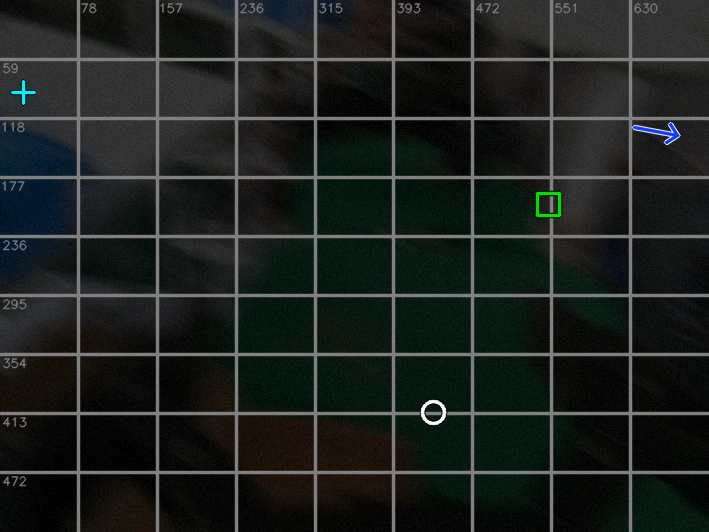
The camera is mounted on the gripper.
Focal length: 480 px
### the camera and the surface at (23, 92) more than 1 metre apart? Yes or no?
no

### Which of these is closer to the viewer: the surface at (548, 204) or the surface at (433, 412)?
the surface at (433, 412)

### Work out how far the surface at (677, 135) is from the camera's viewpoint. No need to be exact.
2.8 metres

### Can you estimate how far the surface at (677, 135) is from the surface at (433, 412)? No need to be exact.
3.0 metres

